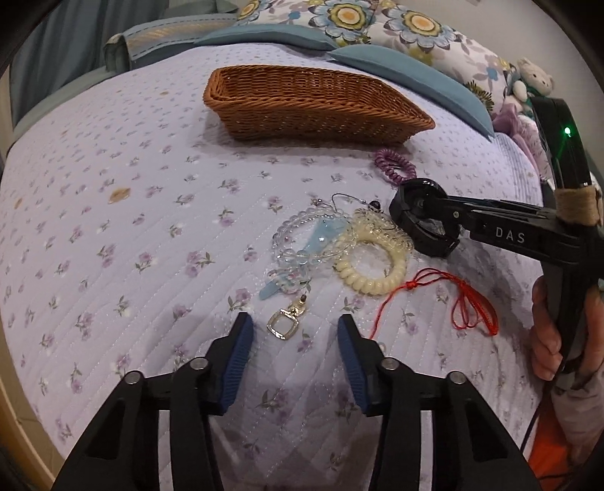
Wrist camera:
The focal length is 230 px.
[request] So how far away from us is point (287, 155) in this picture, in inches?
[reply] 8.9 inches
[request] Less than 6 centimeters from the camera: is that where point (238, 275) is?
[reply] no
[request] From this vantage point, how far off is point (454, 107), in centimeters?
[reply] 50.5 centimeters
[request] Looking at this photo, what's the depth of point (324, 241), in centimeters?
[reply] 16.4 centimeters
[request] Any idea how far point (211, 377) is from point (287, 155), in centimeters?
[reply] 21.5 centimeters
